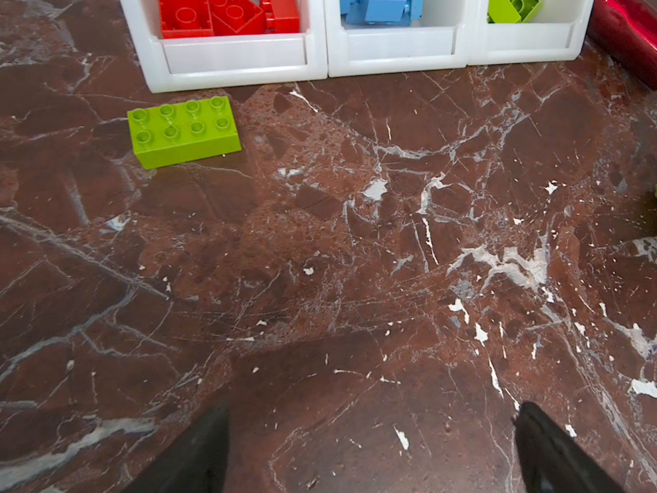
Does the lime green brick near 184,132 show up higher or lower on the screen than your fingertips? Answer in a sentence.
In the camera image, the lime green brick near 184,132 appears higher than the fingertips.
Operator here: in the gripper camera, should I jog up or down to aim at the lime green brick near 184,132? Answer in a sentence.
From the wrist cam's viewpoint, getting the tool on the lime green brick near 184,132 means going up.
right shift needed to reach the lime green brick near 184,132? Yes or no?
No.
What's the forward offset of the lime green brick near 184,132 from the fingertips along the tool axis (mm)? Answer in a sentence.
The approach-axis offset between the TCP and the lime green brick near 184,132 is 173mm.
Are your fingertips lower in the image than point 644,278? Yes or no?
Yes.
